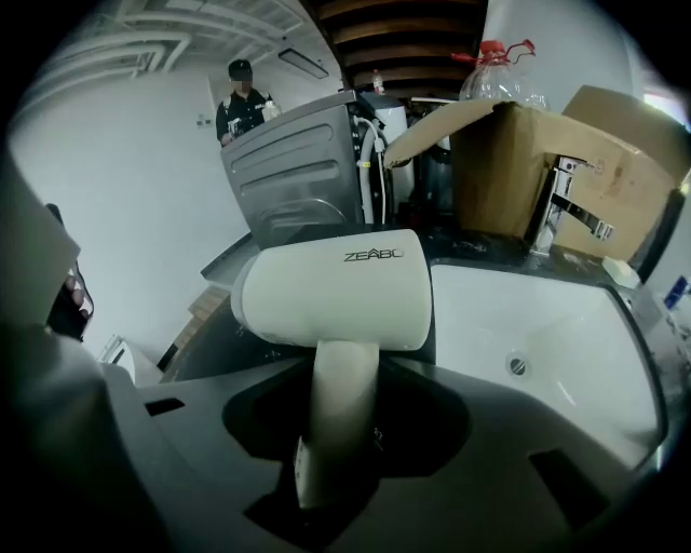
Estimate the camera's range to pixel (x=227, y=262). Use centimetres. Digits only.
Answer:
153.4
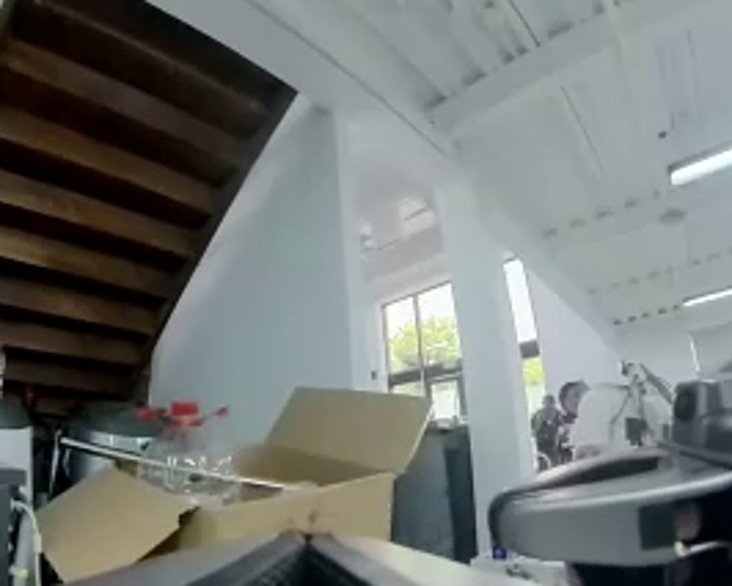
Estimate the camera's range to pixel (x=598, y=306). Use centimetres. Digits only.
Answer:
522.5
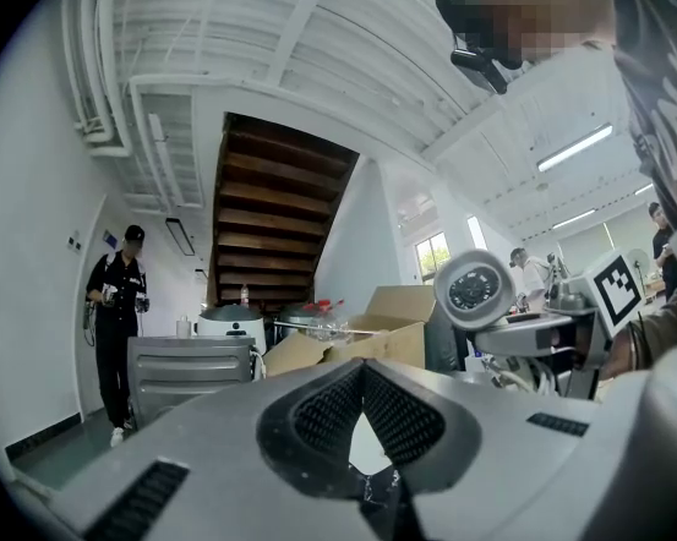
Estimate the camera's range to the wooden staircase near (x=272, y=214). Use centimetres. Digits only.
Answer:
197.1
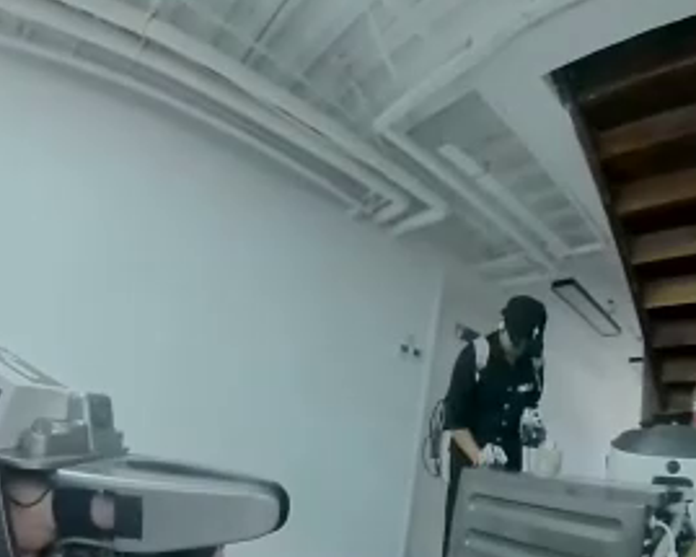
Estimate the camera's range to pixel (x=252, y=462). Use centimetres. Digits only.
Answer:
184.7
